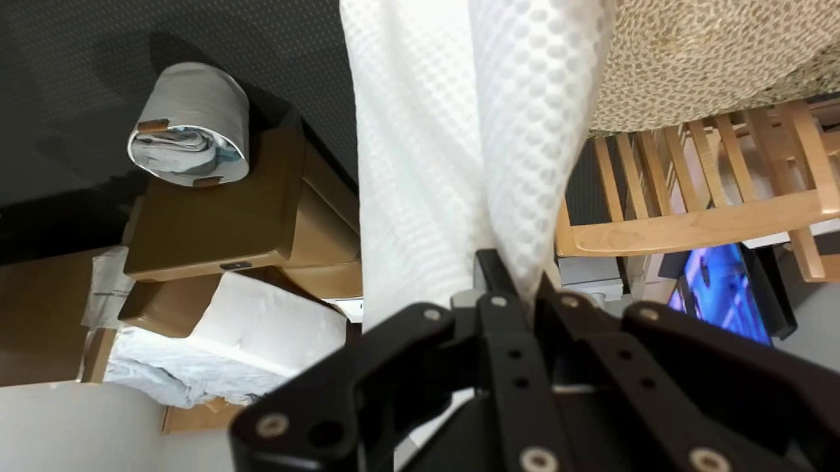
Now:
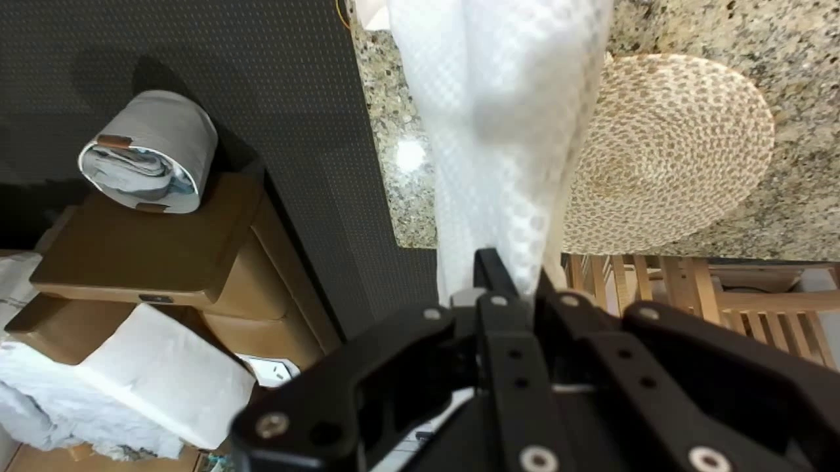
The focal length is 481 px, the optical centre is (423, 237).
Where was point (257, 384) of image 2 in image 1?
[349, 322]
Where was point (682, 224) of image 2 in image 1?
[776, 64]
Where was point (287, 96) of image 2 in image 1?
[301, 35]
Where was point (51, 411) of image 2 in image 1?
[182, 376]
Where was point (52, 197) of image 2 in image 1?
[121, 192]
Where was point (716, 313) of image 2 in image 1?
[824, 158]
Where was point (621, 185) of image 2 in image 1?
[694, 34]
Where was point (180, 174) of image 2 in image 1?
[222, 143]
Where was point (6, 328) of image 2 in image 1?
[119, 317]
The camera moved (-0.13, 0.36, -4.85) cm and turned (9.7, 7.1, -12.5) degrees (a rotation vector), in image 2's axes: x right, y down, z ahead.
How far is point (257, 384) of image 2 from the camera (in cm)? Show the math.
Match in image 1: (349, 322)
Lens distortion: small
Without the rotation = (349, 322) rotated by (-9.7, -7.1, 12.5) degrees = (255, 386)
Shift in x = 255 - 257 = -2 px, too small to triangulate
Depth ≈ 307.0 cm
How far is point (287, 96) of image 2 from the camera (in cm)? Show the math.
Match in image 1: (301, 35)
Lens distortion: small
Without the rotation = (301, 35) rotated by (-9.7, -7.1, 12.5) degrees = (282, 93)
Shift in x = 282 - 287 = -5 px, too small to triangulate
Depth ≈ 176.5 cm
